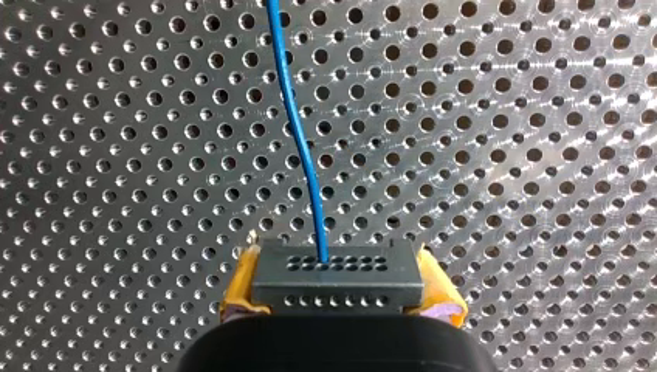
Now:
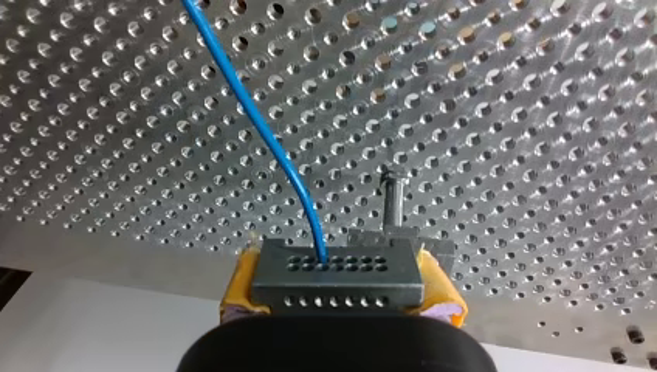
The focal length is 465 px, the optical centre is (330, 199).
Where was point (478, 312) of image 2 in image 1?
out of view
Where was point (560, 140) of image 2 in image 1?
out of view
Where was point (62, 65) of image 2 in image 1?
out of view
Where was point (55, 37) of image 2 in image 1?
out of view
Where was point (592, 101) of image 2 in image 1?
out of view
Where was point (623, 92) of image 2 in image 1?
out of view
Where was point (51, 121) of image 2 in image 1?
out of view
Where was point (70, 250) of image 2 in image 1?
out of view
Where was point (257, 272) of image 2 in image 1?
on the gripper
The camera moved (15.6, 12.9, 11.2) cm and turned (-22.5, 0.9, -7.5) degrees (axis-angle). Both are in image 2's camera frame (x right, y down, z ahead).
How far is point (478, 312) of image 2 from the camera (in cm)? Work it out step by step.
Match in image 1: out of view, so can't triangulate
Estimated depth: about 38.1 cm
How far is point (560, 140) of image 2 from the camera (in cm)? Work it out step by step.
Match in image 1: out of view, so can't triangulate
Estimated depth: about 27.4 cm
